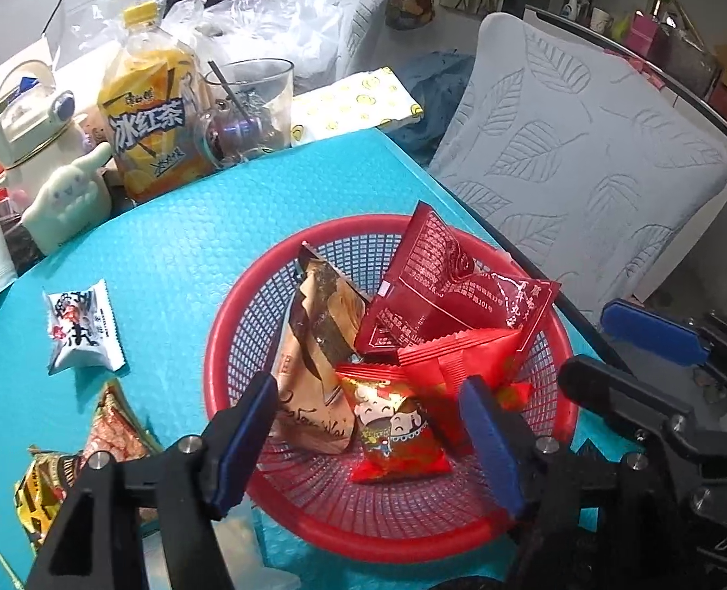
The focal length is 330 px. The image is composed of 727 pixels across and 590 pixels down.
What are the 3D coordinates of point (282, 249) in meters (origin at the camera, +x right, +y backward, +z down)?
(-0.043, -0.172, -0.024)

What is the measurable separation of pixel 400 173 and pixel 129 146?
0.250 meters

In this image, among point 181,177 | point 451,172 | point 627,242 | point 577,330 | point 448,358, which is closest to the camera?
point 448,358

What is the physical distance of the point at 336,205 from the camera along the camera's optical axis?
0.265m

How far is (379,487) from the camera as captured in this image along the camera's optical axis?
0.153 metres

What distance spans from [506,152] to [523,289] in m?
0.387

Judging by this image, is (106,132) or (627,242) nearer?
(106,132)

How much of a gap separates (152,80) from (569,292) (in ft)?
1.839

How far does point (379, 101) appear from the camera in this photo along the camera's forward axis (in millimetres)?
351

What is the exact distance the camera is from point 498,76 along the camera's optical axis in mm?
415

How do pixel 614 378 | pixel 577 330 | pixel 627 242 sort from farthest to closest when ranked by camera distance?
pixel 627 242, pixel 577 330, pixel 614 378

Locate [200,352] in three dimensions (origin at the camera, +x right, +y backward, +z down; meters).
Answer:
(-0.102, -0.188, 0.036)

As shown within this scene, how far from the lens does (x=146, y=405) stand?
0.164 meters

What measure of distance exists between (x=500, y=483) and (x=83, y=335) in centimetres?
22.8

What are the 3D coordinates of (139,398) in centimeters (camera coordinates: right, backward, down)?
(-13.8, -16.5, 6.4)

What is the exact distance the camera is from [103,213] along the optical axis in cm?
23.5

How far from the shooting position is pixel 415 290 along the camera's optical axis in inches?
6.50

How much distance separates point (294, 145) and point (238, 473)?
12.89 inches

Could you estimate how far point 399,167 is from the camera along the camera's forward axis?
30.0 centimetres

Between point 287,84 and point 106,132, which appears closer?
point 106,132

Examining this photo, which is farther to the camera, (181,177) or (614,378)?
(181,177)

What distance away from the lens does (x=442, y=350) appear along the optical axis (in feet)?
0.445

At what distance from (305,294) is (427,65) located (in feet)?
5.406
